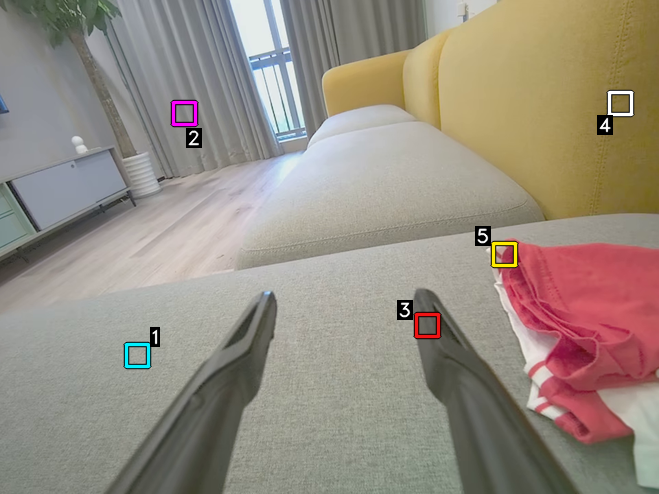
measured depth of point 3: 91 millimeters
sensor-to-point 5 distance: 244 millimeters
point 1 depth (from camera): 299 millimeters
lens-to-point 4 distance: 431 millimeters
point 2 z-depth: 3611 millimeters
